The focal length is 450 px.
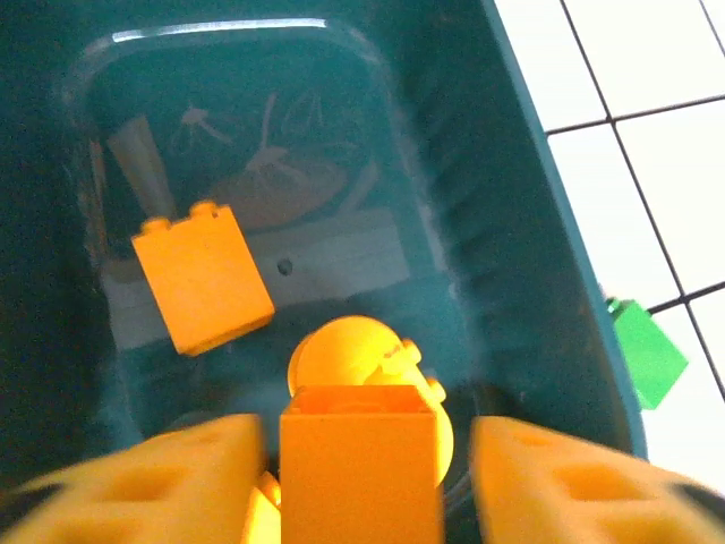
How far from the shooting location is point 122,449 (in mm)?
147

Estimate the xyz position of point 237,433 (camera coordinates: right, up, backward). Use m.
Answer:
(-0.025, -0.032, -0.091)

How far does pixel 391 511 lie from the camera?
0.078 meters

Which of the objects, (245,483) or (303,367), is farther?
(303,367)

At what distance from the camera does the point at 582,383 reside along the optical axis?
139mm

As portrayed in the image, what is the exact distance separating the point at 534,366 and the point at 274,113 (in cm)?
14.4

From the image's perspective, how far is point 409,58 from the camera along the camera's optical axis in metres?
0.190

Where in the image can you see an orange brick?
[360,465]

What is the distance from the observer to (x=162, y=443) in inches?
3.01

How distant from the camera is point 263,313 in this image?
0.142 meters

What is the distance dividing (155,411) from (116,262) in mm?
56

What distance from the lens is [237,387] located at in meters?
0.165

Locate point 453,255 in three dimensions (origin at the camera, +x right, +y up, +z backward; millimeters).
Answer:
(40, 8, -190)

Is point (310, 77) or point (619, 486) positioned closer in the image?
point (619, 486)

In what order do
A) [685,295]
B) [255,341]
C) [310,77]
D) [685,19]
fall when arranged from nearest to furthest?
[255,341], [310,77], [685,295], [685,19]

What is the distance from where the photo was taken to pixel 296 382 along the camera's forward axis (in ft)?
0.465

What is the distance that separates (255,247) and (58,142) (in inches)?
3.09
